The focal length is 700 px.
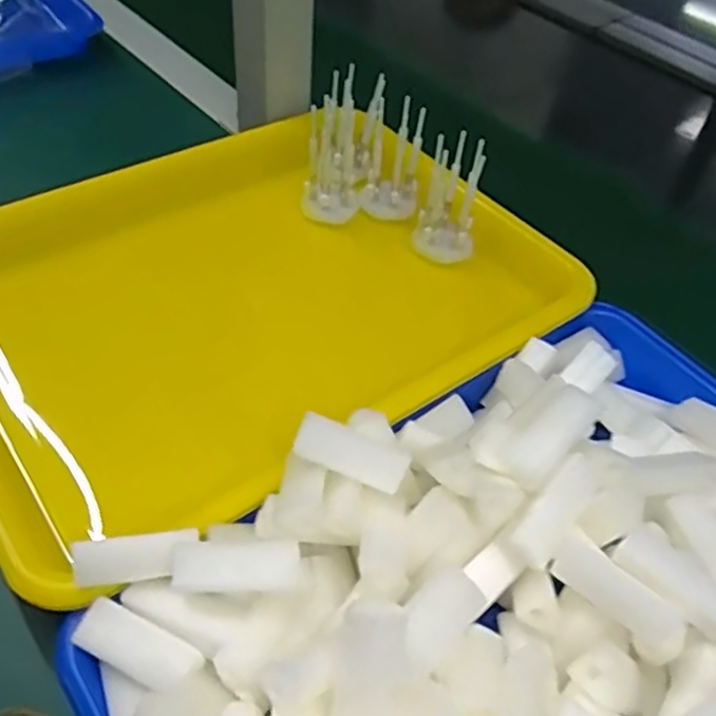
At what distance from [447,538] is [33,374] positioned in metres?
0.336

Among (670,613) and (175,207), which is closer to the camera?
(670,613)

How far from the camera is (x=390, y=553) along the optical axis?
0.842 ft

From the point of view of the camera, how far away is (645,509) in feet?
1.030

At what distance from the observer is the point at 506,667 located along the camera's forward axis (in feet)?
0.826

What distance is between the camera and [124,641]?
0.251 metres

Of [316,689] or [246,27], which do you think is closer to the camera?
[316,689]

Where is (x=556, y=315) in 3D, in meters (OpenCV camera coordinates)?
(0.110, -0.024, 0.391)

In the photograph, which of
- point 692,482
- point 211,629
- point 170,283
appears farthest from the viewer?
point 170,283

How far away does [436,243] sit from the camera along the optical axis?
443mm

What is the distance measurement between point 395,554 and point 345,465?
4.2 cm

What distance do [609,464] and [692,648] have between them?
0.238 feet

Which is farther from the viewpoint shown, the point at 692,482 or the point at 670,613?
the point at 692,482

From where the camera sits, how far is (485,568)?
11.05 inches

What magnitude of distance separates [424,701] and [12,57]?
60.0 cm

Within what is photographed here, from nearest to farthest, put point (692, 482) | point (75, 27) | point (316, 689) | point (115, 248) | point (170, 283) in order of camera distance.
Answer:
point (316, 689), point (692, 482), point (115, 248), point (170, 283), point (75, 27)

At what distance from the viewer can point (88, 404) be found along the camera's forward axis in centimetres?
52.8

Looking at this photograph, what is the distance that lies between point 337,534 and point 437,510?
4.3 centimetres

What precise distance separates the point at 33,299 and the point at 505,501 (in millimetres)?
330

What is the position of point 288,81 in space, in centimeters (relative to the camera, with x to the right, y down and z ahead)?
(-4.9, -19.7, 50.2)

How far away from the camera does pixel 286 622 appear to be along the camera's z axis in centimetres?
25.8

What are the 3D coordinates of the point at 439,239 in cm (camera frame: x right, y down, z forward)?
(5.1, -7.4, 44.1)

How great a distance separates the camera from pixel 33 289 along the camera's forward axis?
17.40 inches
